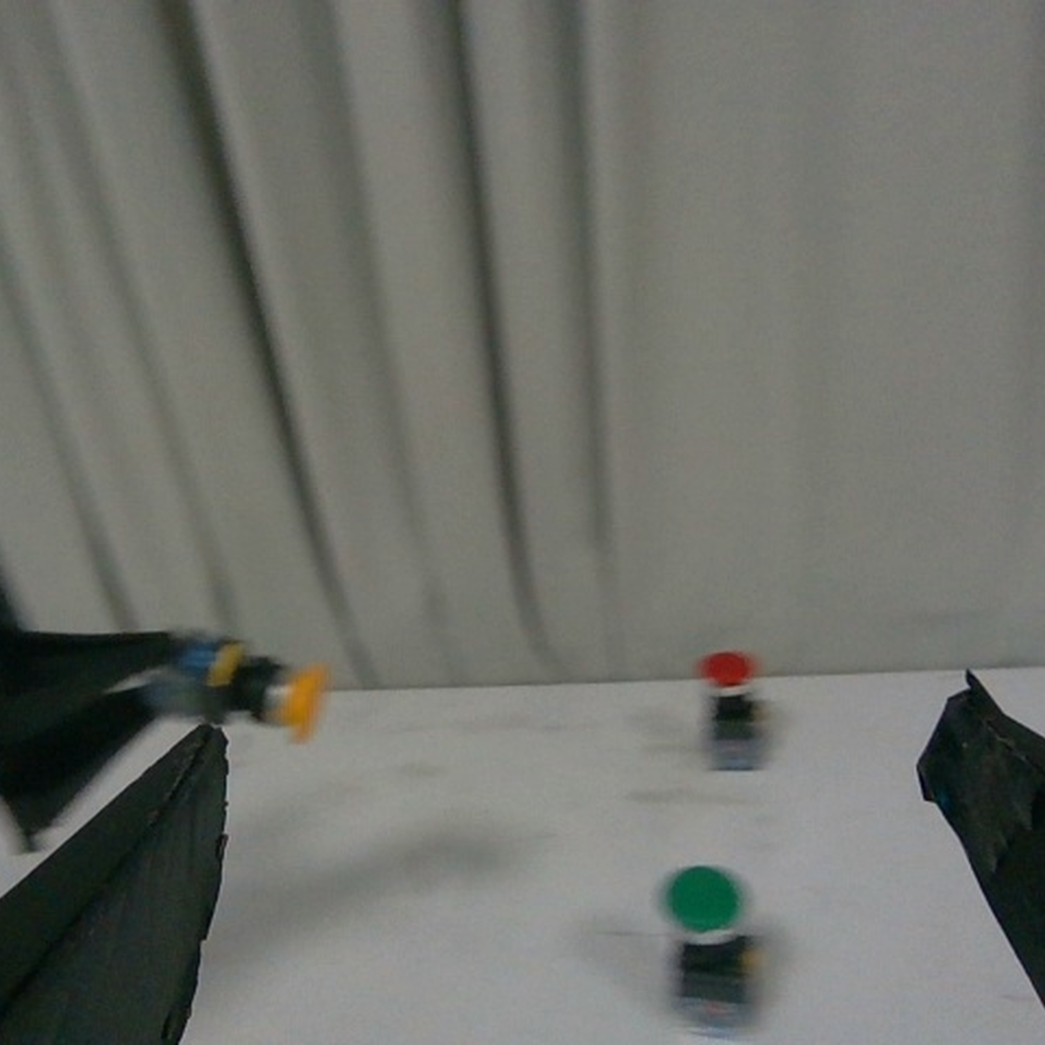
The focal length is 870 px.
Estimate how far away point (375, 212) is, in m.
0.578
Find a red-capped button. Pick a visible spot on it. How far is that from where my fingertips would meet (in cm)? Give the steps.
Where the fingertips would meet: pixel (544, 727), depth: about 10.0 cm
Red-capped button: pixel (728, 669), depth: about 57.5 cm
Forward = object depth - fingertip depth = 57.5 - 10.0 = 47.5 cm
Right of the fingertips: about 15.9 cm
Down from the fingertips: about 6.8 cm
Straight-line distance = sqrt(forward^2 + right^2 + down^2) = sqrt(47.5^2 + 15.9^2 + 6.8^2) = 50.5 cm
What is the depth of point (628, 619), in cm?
68.0
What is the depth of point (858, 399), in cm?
57.3
